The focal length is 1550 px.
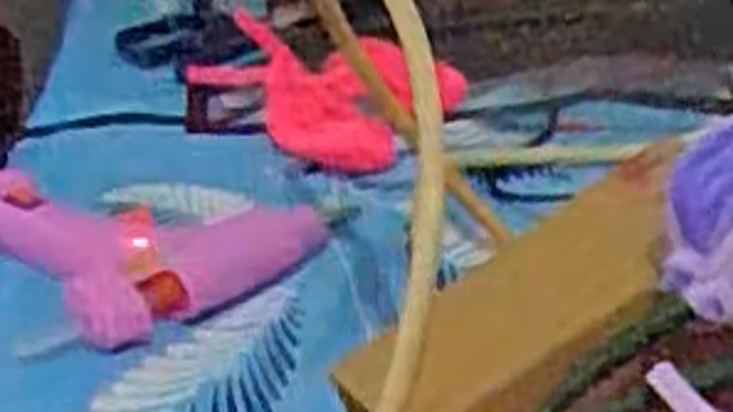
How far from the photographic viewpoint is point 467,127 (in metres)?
0.733

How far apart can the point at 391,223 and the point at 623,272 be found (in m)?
0.199

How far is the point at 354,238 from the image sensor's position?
2.067ft

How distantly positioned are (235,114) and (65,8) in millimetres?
347

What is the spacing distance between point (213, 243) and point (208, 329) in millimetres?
62

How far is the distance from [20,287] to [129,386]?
12.6cm

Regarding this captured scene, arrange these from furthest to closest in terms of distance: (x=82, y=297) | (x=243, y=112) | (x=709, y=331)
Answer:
(x=243, y=112) → (x=82, y=297) → (x=709, y=331)

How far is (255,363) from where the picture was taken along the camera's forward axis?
545mm

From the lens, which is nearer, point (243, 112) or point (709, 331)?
point (709, 331)

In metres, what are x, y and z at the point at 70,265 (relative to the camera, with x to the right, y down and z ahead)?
(-0.117, 0.023, 0.623)

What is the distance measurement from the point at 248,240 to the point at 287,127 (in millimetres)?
130

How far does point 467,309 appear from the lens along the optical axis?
479 mm

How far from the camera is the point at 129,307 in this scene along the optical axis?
0.588 meters

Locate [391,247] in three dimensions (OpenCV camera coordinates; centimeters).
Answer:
(1.0, 1.7, 63.0)

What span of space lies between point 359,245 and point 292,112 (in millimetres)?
116

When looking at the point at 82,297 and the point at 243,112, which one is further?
the point at 243,112

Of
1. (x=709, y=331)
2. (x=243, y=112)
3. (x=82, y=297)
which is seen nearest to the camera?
(x=709, y=331)

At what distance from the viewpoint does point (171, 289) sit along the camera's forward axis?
0.587 m

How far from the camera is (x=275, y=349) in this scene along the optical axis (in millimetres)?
557

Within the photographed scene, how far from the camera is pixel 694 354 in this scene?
40.8cm

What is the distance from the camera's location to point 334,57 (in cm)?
70.3

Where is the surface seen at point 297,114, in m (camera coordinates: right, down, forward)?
(-0.032, -0.042, 0.722)
